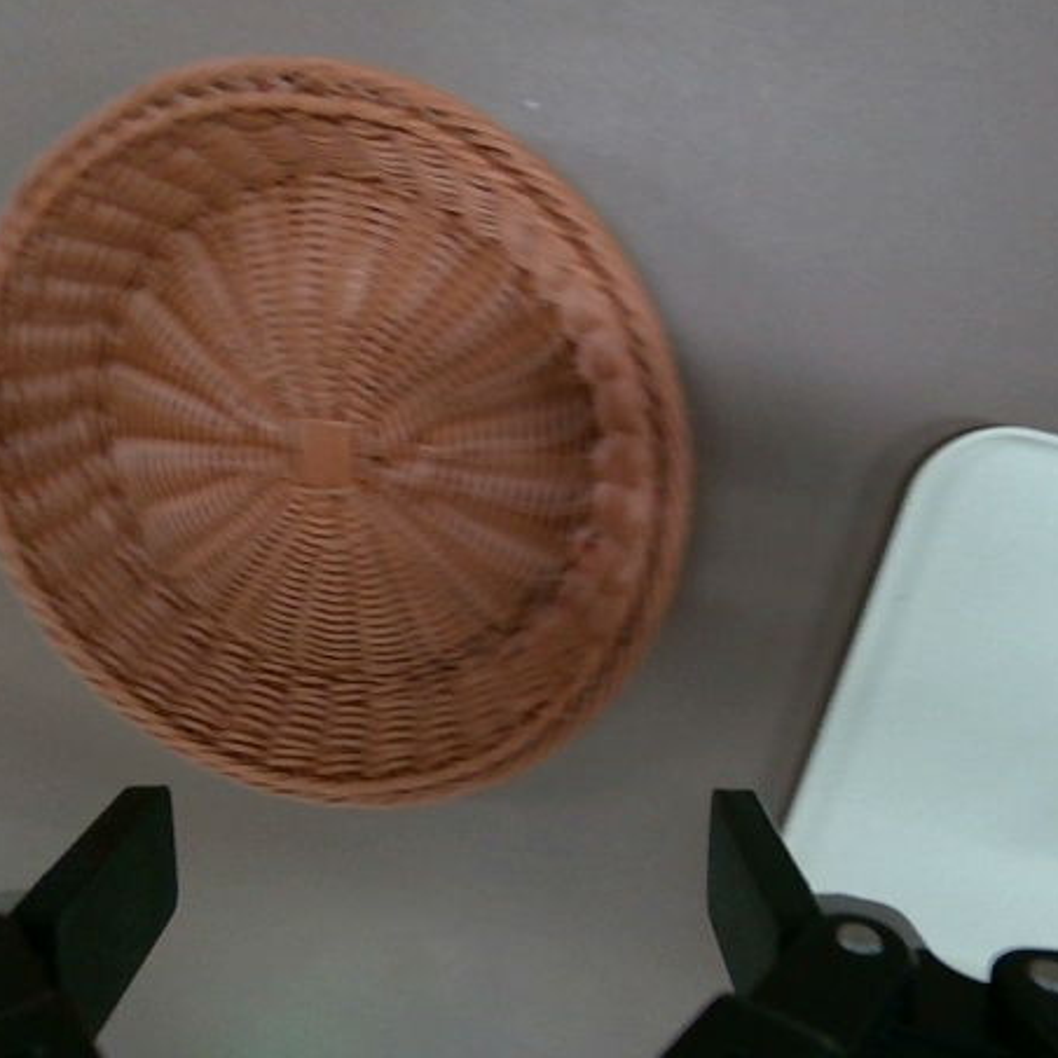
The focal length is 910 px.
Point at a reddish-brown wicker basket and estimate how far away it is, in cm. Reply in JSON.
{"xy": [326, 424], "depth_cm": 38.2}
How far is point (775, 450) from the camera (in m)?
0.365
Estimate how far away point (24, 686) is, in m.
0.474
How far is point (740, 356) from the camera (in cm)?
35.6
